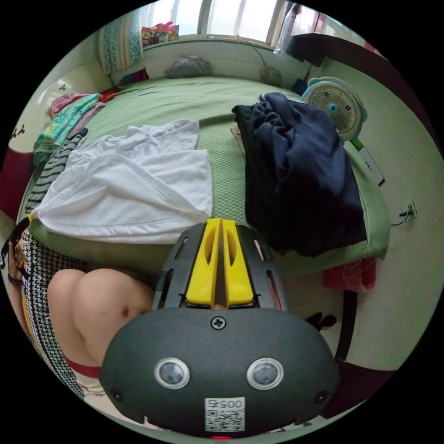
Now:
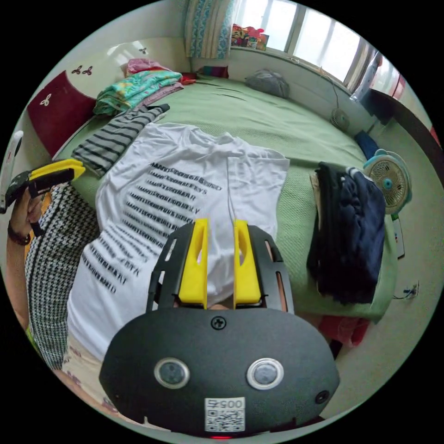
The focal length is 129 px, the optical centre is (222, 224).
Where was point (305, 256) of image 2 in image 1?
[241, 211]
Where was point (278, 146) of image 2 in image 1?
[191, 115]
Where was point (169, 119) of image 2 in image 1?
[88, 140]
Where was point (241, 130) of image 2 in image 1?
[151, 118]
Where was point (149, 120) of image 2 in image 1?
[71, 149]
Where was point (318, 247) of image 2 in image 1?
[252, 193]
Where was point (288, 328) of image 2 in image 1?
on the gripper
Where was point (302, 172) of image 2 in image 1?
[219, 128]
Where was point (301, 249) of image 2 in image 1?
[233, 204]
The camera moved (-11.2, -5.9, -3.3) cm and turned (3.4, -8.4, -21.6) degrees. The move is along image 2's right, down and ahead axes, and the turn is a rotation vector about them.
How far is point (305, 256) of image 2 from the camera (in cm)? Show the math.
Match in image 1: (241, 211)
Lens distortion: too large to triangulate
Estimated depth ≈ 23.8 cm
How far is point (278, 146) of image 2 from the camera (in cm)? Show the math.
Match in image 1: (191, 115)
Lens distortion: too large to triangulate
Estimated depth ≈ 36.9 cm
